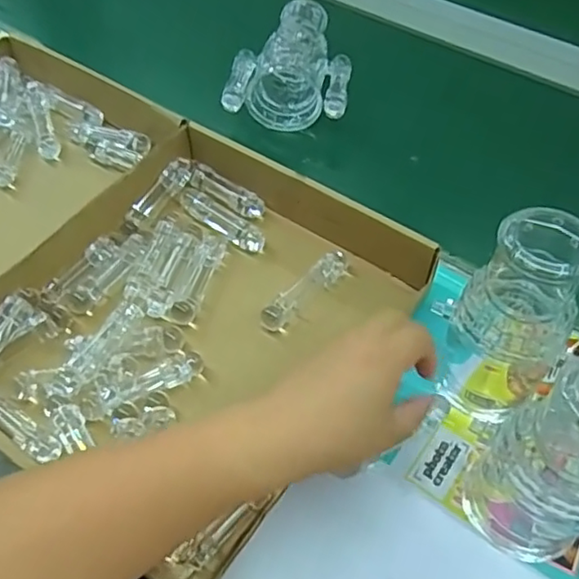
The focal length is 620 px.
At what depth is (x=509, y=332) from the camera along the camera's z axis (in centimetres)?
38.8

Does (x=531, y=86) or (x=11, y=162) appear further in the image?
(x=531, y=86)

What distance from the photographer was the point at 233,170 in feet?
1.969

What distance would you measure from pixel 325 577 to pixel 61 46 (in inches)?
51.53

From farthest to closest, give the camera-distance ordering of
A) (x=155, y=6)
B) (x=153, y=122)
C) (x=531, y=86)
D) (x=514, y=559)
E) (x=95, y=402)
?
(x=155, y=6) > (x=531, y=86) > (x=153, y=122) > (x=95, y=402) > (x=514, y=559)

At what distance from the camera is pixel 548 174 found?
33.16 inches

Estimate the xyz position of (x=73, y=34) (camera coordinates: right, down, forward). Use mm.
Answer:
(-470, -553, 1343)

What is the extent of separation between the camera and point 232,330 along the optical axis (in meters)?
0.524

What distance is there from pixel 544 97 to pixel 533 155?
0.252 feet

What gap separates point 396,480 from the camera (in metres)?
0.443

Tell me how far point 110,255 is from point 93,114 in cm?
20.9

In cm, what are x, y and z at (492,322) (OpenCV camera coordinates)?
(12.9, 2.1, 39.3)

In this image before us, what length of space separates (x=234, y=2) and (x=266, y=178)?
2.595ft

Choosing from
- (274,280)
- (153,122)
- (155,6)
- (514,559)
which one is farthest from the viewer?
(155,6)

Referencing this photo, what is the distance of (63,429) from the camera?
1.494ft

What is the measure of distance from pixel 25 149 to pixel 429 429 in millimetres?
487

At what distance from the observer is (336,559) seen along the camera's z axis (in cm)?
41.5

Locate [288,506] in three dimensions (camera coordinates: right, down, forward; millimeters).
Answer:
(-1, 152, 431)

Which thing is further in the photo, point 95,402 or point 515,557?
point 95,402

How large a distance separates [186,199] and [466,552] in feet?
1.239

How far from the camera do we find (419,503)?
1.425 ft

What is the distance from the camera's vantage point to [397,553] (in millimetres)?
415

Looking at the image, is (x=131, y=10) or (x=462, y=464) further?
(x=131, y=10)
